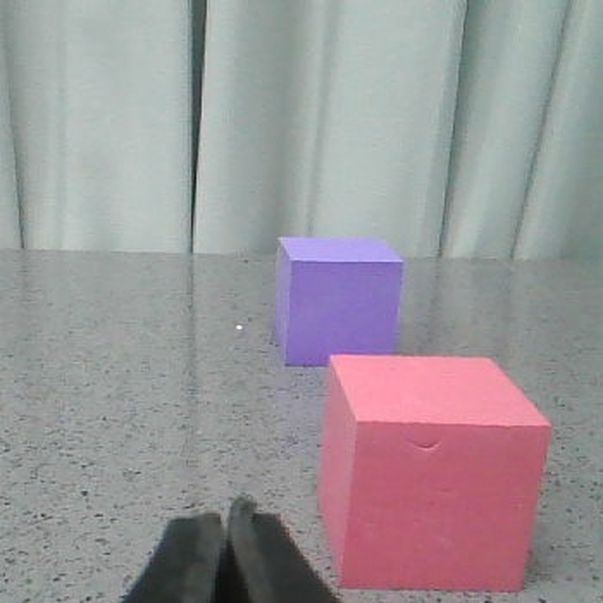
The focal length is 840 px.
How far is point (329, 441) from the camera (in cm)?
29.9
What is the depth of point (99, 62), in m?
0.66
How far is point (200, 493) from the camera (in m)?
0.33
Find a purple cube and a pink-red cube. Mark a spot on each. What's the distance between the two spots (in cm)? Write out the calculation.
Purple cube: pixel (336, 305), depth ≈ 45.3 cm
Pink-red cube: pixel (433, 460), depth ≈ 25.6 cm
Offset in the image plane ≈ 6.3 cm
Depth offset = 45.3 - 25.6 = 19.7 cm
Straight-line distance = √(offset in the image plane² + depth offset²) = √(6.3² + 19.7²) = 20.7 cm
